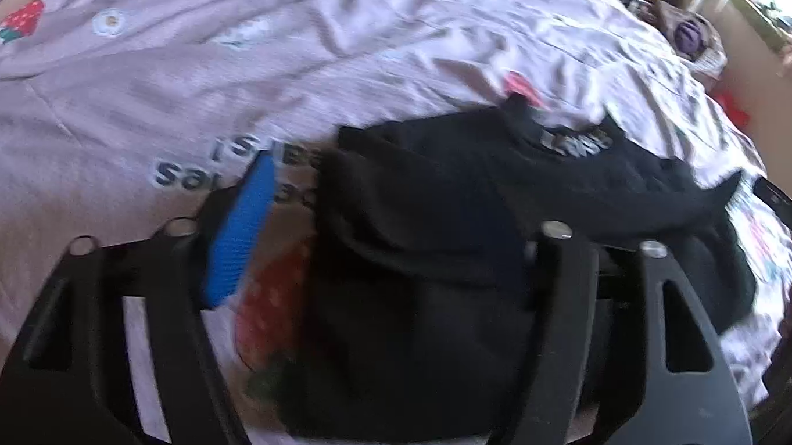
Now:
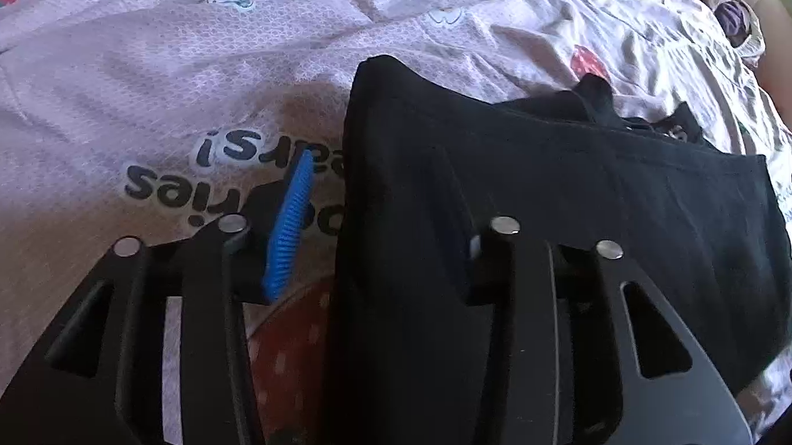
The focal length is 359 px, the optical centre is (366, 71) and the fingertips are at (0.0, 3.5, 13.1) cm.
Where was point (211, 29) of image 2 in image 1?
[214, 64]
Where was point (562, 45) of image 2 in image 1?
[494, 71]
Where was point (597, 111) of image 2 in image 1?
[515, 121]
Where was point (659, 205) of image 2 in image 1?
[586, 198]
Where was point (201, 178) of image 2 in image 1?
[215, 170]
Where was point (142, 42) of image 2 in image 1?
[160, 73]
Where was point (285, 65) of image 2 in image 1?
[272, 90]
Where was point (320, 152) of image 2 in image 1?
[298, 152]
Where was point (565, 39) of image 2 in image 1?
[497, 66]
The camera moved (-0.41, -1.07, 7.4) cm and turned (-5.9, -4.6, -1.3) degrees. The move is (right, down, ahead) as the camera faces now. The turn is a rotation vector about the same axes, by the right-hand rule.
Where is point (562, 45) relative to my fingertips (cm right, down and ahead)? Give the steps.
Same point in image 1: (494, 71)
Lens distortion: too large to triangulate
Estimated depth ≈ 27.2 cm
Right of the camera ≈ 16.7 cm
Down from the camera ≈ -2.2 cm
Offset = (right, down, depth) − fingertips = (16.7, -2.2, 27.2) − (0.0, 3.5, 13.1) = (16.7, -5.7, 14.1) cm
Would closing now pinch that exact spot? no
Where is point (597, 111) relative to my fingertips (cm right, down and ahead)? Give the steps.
Same point in image 1: (515, 121)
Lens distortion: too large to triangulate
Estimated depth ≈ 20.0 cm
Right of the camera ≈ 15.2 cm
Down from the camera ≈ 2.7 cm
Offset = (right, down, depth) − fingertips = (15.2, 2.7, 20.0) − (0.0, 3.5, 13.1) = (15.2, -0.8, 6.9) cm
Would closing now pinch that exact spot? no
